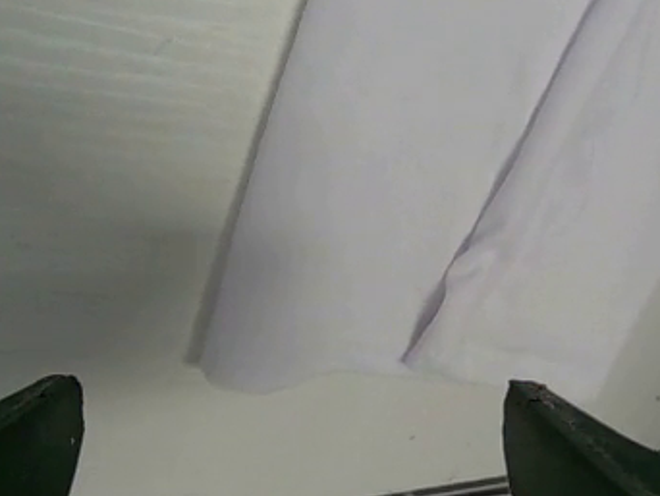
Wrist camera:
The left/right displacement of the wrinkled white cloth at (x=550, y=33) relative to the tool tip is 8 centimeters right.
In the pointing direction, the distance still to close between the jaws and the wrinkled white cloth is 14 centimeters.
